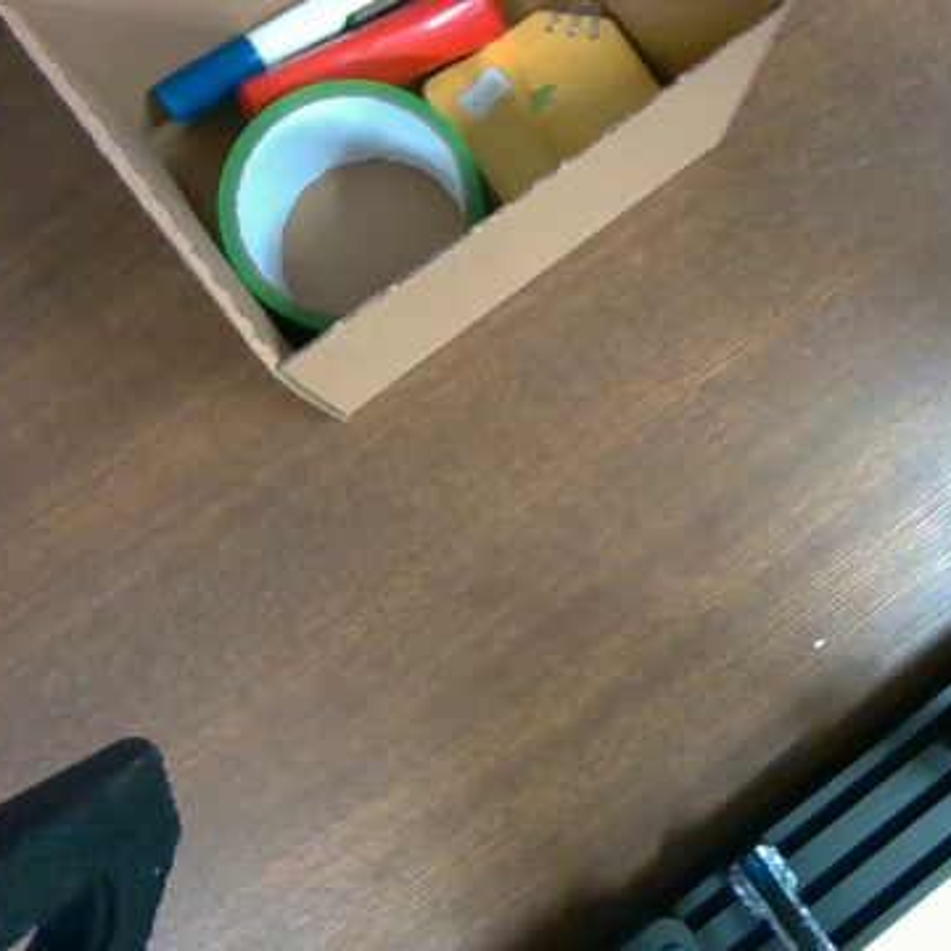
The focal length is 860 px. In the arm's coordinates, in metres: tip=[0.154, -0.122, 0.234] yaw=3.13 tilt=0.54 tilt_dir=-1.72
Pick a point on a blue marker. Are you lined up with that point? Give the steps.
Blue marker: at (196, 88)
Going straight down, the gripper lands at: (546, 607)
Offset right in the image ≈ -0.130 m
Offset up in the image ≈ 0.188 m
Image right, in the arm's axes = (cos(yaw), sin(yaw)) = (cos(3.13), sin(3.13)) = (-1.000, 0.012)
Image up, in the arm's axes = (-sin(yaw), cos(yaw)) = (-0.012, -1.000)
Move = offset right × image right + offset up × image up = -0.130 × (-1.000, 0.012) + 0.188 × (-0.012, -1.000) = (0.128, -0.190) m
Target = tip + move = (0.154, -0.122) + (0.128, -0.190) = (0.282, -0.312) m
Length of the move = √(0.128² + (-0.190)²) = 0.229 m
Lined up (within 0.02 m)? 0.229 ≥ 0.02, so no
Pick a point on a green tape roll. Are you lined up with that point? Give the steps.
Green tape roll: at (339, 122)
Going straight down, the gripper lands at: (546, 607)
Offset right in the image ≈ -0.079 m
Offset up in the image ≈ 0.178 m
Image right, in the arm's axes = (cos(yaw), sin(yaw)) = (cos(3.13), sin(3.13)) = (-1.000, 0.012)
Image up, in the arm's axes = (-sin(yaw), cos(yaw)) = (-0.012, -1.000)
Move = offset right × image right + offset up × image up = -0.079 × (-1.000, 0.012) + 0.178 × (-0.012, -1.000) = (0.077, -0.179) m
Target = tip + move = (0.154, -0.122) + (0.077, -0.179) = (0.231, -0.301) m
Length of the move = √(0.077² + (-0.179)²) = 0.195 m
Lined up (within 0.02 m)? 0.195 ≥ 0.02, so no
